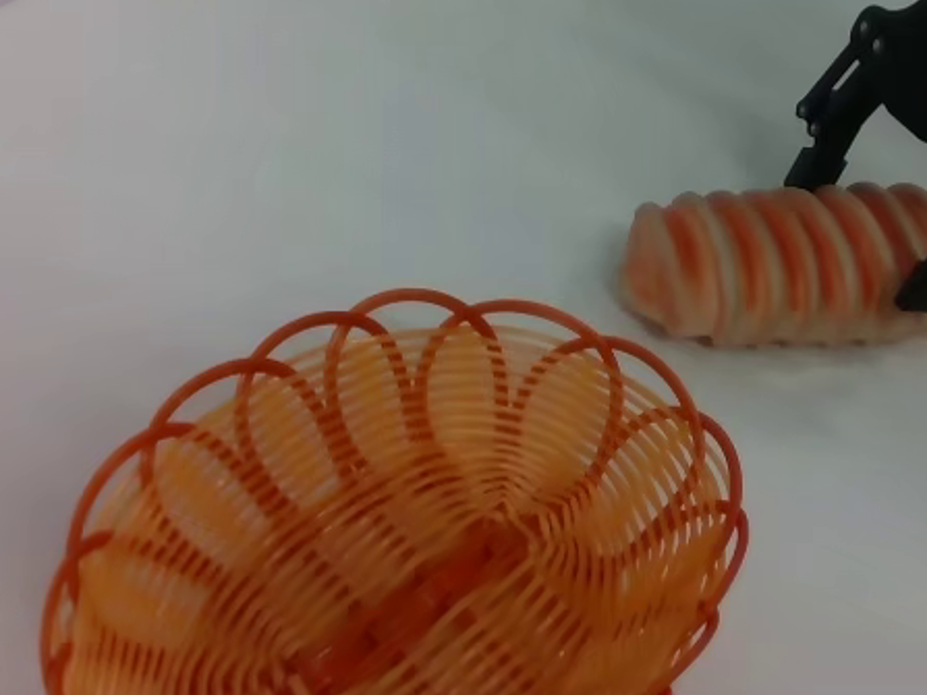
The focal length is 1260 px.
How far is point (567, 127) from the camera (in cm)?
49.9
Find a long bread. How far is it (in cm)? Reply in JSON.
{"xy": [776, 264], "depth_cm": 39.9}
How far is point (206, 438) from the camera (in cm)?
29.4
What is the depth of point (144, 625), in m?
0.273
